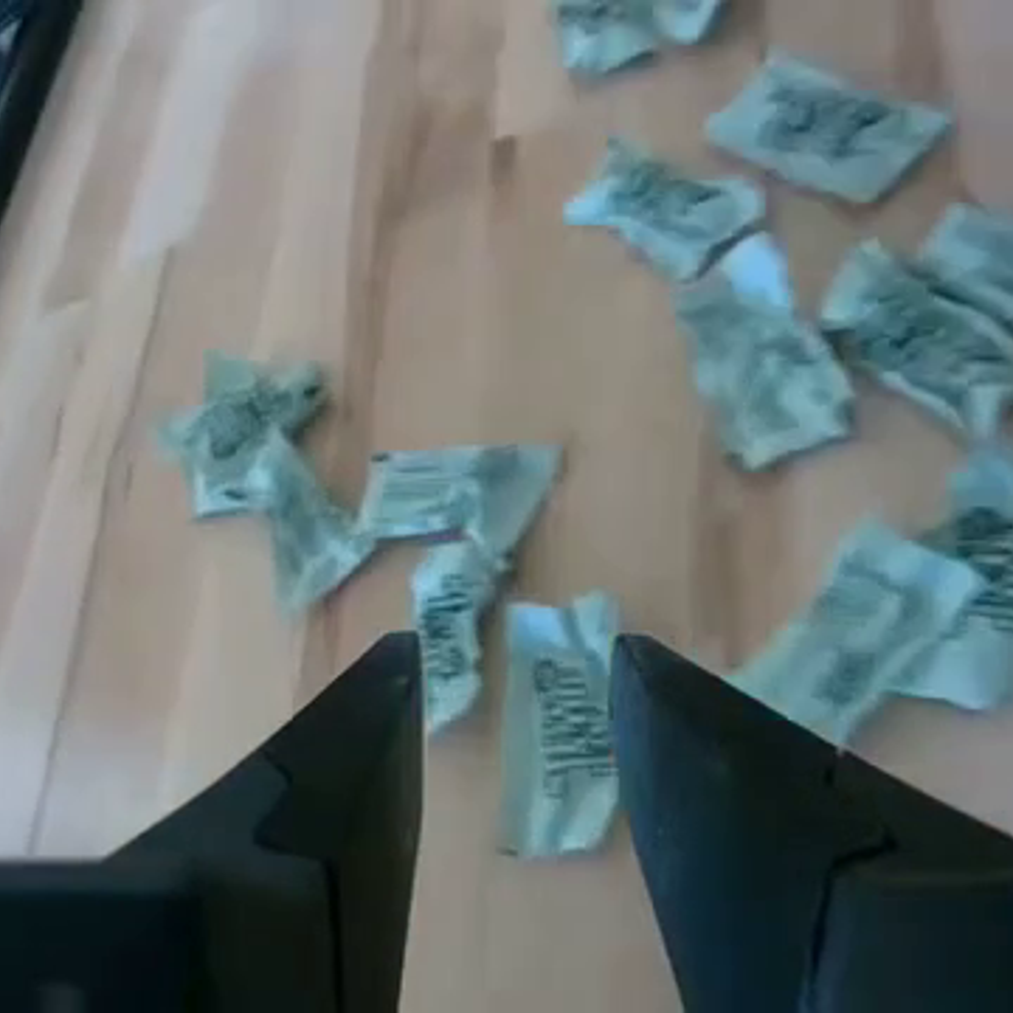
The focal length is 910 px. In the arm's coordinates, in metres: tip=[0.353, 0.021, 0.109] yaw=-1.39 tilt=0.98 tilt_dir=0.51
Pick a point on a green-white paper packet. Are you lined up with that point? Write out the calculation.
Green-white paper packet: at (561, 786)
Going straight down, the gripper lands at: (703, 844)
Offset right in the picture ~ -0.029 m
Offset up in the picture ~ 0.014 m
Picture right, in the arm's axes = (cos(yaw), sin(yaw)) = (cos(-1.39), sin(-1.39)) = (0.180, -0.984)
Picture up, in the arm's axes = (-sin(yaw), cos(yaw)) = (0.984, 0.180)
Move = offset right * picture right + offset up * picture up = -0.029 * (0.180, -0.984) + 0.014 * (0.984, 0.180) = (0.009, 0.031) m
Goal = tip + move = (0.353, 0.021) + (0.009, 0.031) = (0.362, 0.052) m
Length of the move = sqrt(0.009**2 + 0.031**2) = 0.032 m
Lined up (within 0.02 m)? 0.032 >= 0.02, so no
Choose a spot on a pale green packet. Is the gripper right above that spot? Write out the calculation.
Pale green packet: at (929, 347)
Going straight down, the gripper lands at: (703, 844)
Offset right in the picture ~ 0.067 m
Offset up in the picture ~ 0.095 m
Picture right, in the arm's axes = (cos(yaw), sin(yaw)) = (cos(-1.39), sin(-1.39)) = (0.180, -0.984)
Picture up, in the arm's axes = (-sin(yaw), cos(yaw)) = (0.984, 0.180)
Move = offset right * picture right + offset up * picture up = 0.067 * (0.180, -0.984) + 0.095 * (0.984, 0.180) = (0.106, -0.049) m
Goal = tip + move = (0.353, 0.021) + (0.106, -0.049) = (0.459, -0.028) m
Length of the move = sqrt(0.106**2 + (-0.049)**2) = 0.117 m
Lined up (within 0.02 m)? 0.117 >= 0.02, so no
